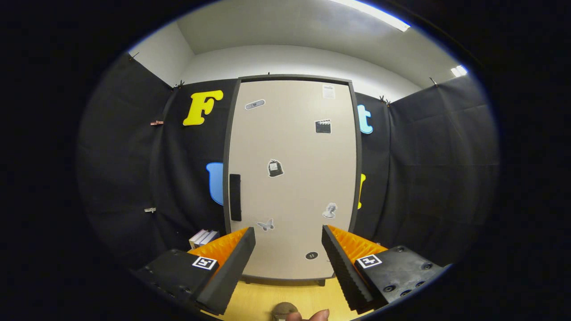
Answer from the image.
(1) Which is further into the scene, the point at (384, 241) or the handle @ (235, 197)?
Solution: the point at (384, 241)
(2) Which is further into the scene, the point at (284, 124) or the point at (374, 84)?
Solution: the point at (374, 84)
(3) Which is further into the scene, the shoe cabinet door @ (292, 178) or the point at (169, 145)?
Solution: the point at (169, 145)
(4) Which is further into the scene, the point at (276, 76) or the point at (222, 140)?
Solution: the point at (222, 140)
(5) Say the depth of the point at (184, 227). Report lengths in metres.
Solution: 0.743 meters
